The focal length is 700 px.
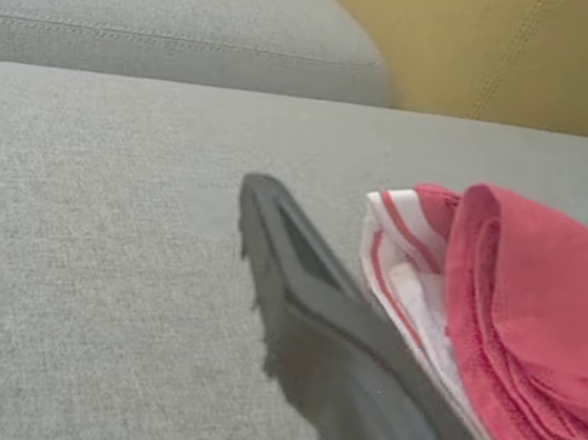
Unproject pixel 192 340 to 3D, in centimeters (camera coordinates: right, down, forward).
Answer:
(-3.5, 4.2, 24.8)

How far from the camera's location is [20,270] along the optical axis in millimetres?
238

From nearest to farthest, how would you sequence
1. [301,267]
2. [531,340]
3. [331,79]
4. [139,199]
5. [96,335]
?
[301,267] → [96,335] → [531,340] → [139,199] → [331,79]

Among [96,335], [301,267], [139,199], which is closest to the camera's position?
[301,267]

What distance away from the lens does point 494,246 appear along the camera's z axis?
10.50 inches

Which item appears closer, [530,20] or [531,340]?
[531,340]

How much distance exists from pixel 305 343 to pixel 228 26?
57.4 centimetres

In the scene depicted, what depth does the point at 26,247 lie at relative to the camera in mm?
248

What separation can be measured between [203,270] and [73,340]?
0.07 m

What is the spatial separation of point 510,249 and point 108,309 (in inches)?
5.39

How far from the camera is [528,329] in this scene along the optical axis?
265mm

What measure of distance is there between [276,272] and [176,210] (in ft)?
0.71

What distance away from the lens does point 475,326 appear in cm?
26.3

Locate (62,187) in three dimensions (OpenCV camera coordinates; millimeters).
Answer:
(-96, -13, 285)

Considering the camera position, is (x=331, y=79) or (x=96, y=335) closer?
(x=96, y=335)

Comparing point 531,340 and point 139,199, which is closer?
point 531,340

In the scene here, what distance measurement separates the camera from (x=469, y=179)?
438 millimetres

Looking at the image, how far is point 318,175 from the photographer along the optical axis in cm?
37.8

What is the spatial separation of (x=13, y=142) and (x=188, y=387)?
146 millimetres

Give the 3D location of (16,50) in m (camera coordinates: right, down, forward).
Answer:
(-0.215, -0.134, 0.516)

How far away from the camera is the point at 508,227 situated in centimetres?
26.2

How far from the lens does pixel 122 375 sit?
22.4 cm

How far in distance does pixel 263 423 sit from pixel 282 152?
7.18 inches
